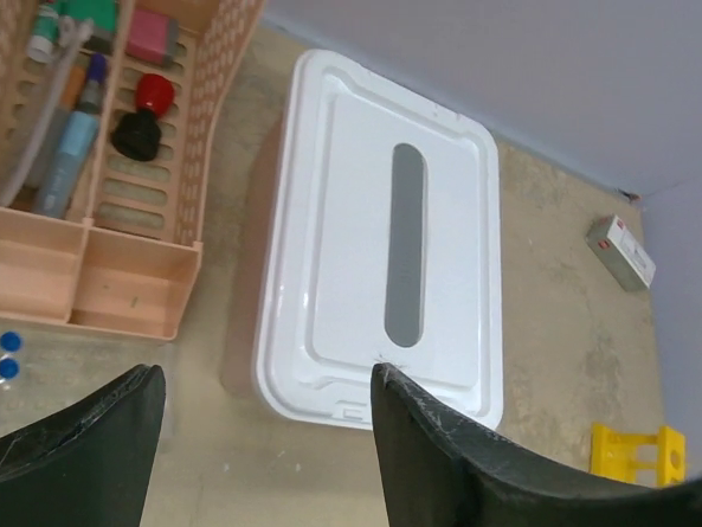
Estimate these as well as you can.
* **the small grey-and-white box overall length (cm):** 13
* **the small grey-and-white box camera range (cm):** 75
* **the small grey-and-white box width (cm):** 6
